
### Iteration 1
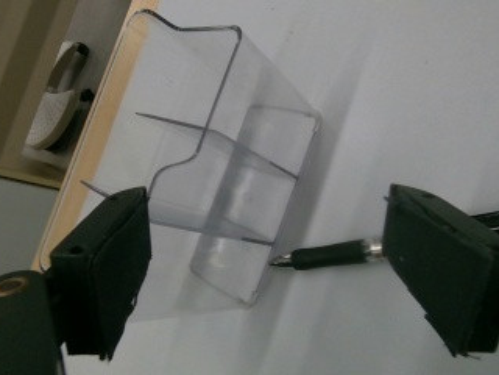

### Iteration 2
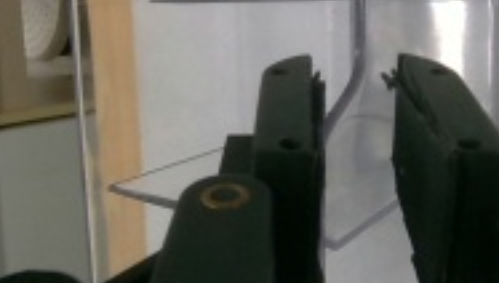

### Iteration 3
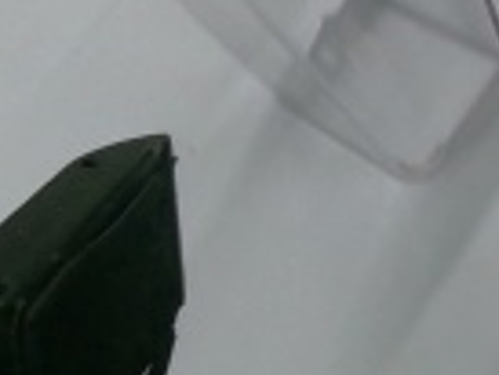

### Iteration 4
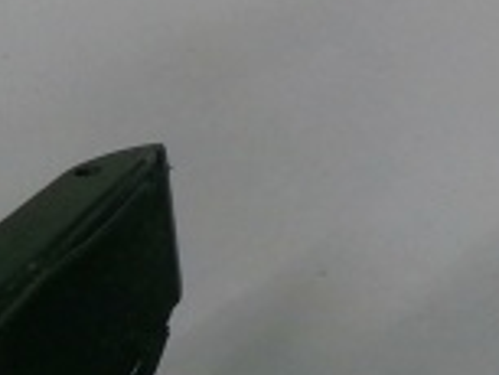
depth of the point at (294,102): 5.8 inches
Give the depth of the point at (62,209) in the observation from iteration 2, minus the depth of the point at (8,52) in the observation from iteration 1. 11.8 inches
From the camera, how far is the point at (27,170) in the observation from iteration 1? 51.1 inches
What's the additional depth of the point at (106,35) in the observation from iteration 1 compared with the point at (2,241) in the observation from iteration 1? 21.8 inches
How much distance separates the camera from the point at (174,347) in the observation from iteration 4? 5.1 inches
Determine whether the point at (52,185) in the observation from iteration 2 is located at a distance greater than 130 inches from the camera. no
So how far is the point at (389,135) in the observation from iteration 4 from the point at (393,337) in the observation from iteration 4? 1.6 inches
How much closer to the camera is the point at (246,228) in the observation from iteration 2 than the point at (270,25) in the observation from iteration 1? 7.0 inches
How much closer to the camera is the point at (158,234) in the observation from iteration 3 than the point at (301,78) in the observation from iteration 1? 5.0 inches
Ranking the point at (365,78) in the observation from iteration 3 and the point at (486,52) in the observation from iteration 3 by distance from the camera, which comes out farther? the point at (486,52) in the observation from iteration 3
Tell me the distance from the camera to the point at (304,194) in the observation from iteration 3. 8.7 inches
